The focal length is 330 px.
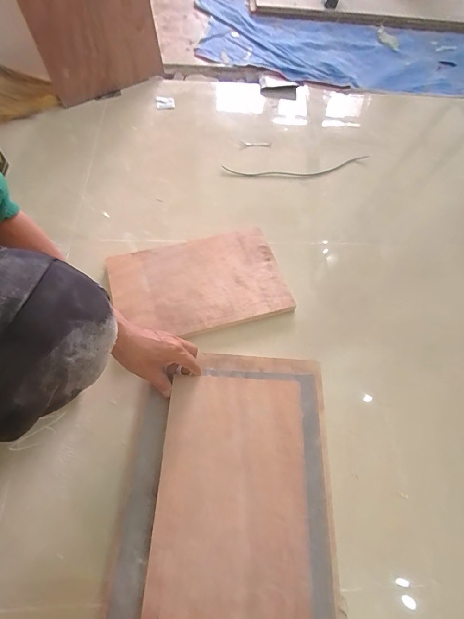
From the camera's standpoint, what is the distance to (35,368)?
0.706ft

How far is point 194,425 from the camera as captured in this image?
1.610ft

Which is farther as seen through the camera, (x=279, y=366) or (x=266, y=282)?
(x=266, y=282)

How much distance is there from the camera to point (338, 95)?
3.277 ft

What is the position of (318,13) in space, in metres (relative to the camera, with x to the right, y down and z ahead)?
(0.325, -1.107, 1.221)

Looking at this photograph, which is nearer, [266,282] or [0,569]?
[0,569]

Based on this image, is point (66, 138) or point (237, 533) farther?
point (66, 138)

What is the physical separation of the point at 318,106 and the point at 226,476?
1.060 meters

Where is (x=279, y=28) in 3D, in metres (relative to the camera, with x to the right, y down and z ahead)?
(0.165, -0.975, 1.135)

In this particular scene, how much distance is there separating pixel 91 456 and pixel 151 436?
93mm

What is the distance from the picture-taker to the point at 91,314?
0.252 m

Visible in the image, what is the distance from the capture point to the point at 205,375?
538mm

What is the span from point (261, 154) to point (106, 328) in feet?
2.409

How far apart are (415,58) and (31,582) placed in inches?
66.29

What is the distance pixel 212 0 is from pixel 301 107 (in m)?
0.637

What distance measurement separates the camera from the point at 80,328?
0.783 ft

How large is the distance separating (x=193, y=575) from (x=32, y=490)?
0.261 meters

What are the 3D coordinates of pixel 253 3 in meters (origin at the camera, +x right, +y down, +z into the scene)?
(0.078, -1.110, 1.185)

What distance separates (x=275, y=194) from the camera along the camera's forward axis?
31.76 inches

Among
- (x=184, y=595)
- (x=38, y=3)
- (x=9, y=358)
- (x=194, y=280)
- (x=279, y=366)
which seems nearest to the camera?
(x=9, y=358)

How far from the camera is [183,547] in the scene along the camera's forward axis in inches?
16.57

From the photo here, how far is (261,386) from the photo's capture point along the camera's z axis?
0.526 meters

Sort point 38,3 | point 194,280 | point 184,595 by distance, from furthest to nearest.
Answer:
1. point 38,3
2. point 194,280
3. point 184,595
